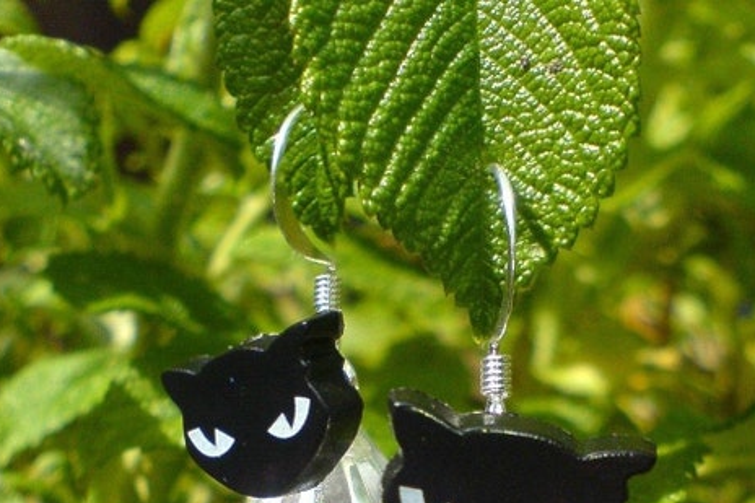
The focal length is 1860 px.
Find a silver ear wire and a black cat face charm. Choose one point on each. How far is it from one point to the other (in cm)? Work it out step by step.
Silver ear wire: pixel (493, 352), depth ≈ 15.7 cm
Black cat face charm: pixel (506, 498), depth ≈ 14.5 cm
Offset across the image ≈ 1.2 cm
Depth offset = 15.7 - 14.5 = 1.2 cm
Total distance = sqrt(offset across the image^2 + depth offset^2) = sqrt(1.2^2 + 1.2^2) = 1.7 cm
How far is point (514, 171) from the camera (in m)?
0.159
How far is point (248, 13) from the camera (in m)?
0.163
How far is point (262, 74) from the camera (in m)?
0.165
